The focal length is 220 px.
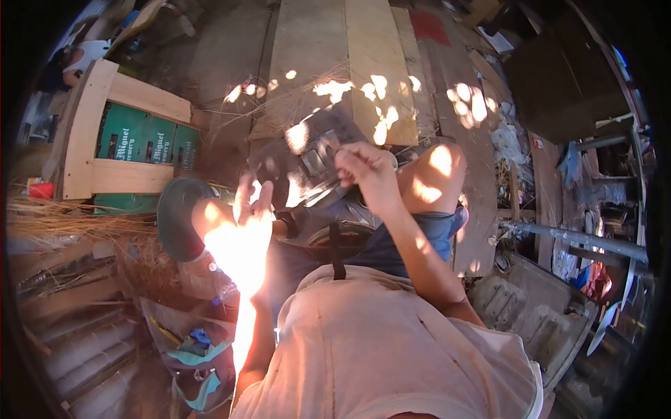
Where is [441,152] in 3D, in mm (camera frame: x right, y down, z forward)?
(223, -149, 397)

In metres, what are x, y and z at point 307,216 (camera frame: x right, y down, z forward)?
(-0.122, -0.028, 0.908)

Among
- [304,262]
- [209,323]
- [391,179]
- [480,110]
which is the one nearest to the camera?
[391,179]

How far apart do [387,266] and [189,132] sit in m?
1.08

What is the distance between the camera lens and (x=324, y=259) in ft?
1.64

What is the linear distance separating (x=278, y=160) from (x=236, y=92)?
0.79 meters

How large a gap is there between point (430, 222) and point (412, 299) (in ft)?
0.55

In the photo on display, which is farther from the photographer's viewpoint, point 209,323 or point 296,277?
point 209,323

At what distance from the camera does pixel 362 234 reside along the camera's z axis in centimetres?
57.1

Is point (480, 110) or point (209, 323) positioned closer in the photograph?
point (209, 323)

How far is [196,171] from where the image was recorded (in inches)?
34.99

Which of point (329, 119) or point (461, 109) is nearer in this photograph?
point (329, 119)

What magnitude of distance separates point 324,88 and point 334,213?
0.57m

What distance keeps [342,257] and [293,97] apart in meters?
0.71

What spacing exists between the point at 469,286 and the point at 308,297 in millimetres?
1121

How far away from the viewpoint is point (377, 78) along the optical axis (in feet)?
2.65

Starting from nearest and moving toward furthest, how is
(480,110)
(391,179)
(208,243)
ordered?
(391,179) < (208,243) < (480,110)

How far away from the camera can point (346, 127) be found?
45.3cm

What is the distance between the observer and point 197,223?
42.9cm

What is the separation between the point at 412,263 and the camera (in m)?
0.34

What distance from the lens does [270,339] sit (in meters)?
0.35

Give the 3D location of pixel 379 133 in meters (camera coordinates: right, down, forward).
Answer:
(0.183, -0.372, 0.828)

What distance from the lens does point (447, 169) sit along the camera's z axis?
1.286 feet
